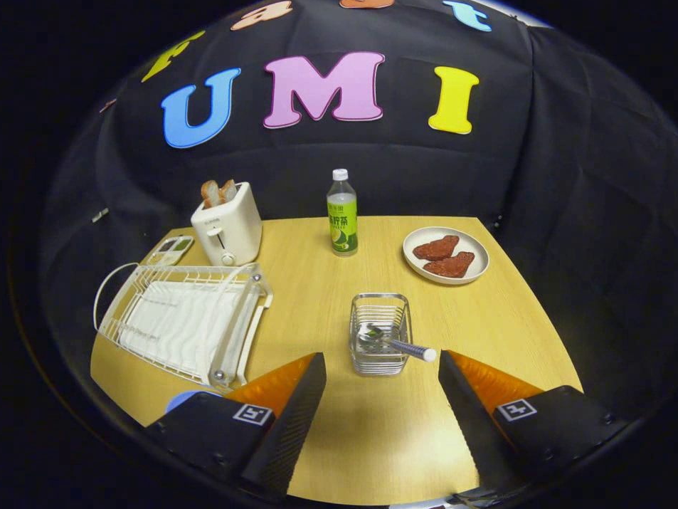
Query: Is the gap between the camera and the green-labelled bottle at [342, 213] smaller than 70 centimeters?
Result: Yes
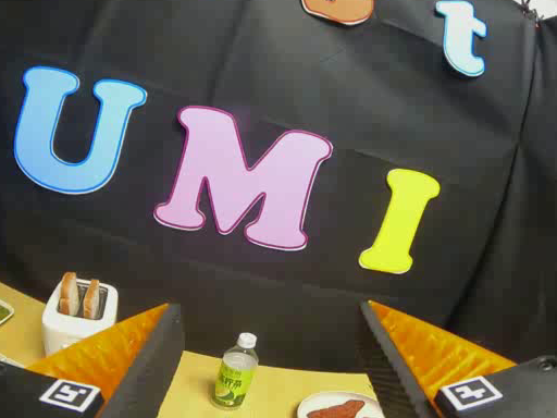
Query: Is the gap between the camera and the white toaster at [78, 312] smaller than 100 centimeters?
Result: Yes
